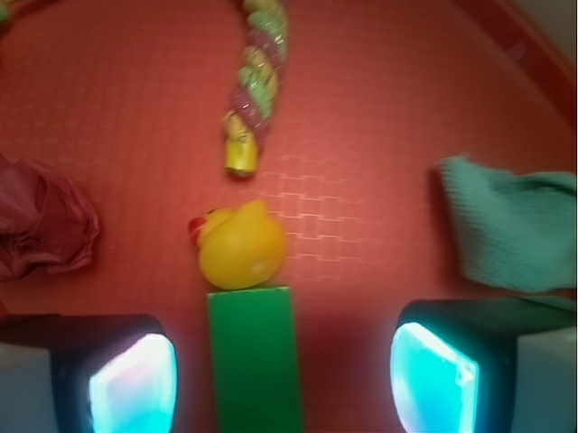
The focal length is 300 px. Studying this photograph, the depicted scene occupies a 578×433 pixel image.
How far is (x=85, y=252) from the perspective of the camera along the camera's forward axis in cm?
10.5

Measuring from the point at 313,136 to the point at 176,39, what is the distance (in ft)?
0.254

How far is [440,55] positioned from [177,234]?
151 mm

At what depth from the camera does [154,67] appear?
128mm

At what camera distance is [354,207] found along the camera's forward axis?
0.407 ft

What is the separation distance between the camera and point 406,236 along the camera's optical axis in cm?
12.4

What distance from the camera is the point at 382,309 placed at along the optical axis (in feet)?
0.388

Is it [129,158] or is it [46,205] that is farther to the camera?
[129,158]

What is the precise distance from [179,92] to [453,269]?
0.458 feet

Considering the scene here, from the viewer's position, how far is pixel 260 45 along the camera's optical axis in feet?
0.398

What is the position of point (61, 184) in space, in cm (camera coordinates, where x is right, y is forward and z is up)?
(-7.7, 10.3, 1.3)

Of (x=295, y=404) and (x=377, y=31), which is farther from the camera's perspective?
(x=377, y=31)

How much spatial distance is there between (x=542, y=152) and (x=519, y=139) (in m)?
0.014

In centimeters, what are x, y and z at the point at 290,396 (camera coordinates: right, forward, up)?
(0.5, 9.8, -5.9)

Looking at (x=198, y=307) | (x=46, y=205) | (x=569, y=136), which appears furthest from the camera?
(x=569, y=136)

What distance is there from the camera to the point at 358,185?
4.95 inches

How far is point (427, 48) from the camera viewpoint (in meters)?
0.141

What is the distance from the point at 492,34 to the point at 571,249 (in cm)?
11.9

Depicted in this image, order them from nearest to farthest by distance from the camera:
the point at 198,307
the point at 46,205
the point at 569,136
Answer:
1. the point at 46,205
2. the point at 198,307
3. the point at 569,136

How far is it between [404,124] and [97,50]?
14.3 centimetres

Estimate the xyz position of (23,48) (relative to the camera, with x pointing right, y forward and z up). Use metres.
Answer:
(-0.120, 0.126, 0.083)

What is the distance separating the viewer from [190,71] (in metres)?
0.129

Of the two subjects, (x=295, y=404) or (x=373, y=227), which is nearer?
(x=295, y=404)
